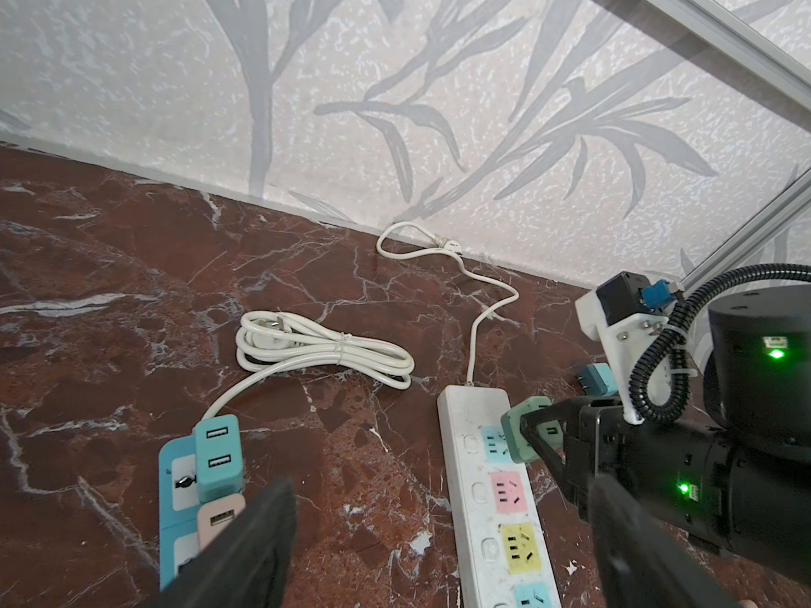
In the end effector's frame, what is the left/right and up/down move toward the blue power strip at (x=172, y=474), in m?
left by 0.19m, down by 0.15m
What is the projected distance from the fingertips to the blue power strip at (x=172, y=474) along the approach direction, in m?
0.12m
